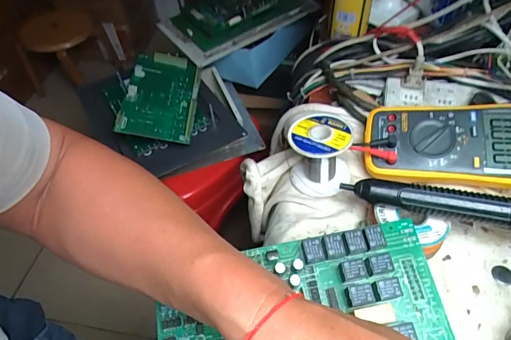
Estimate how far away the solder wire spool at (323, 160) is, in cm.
41.0
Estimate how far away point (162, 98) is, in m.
0.667
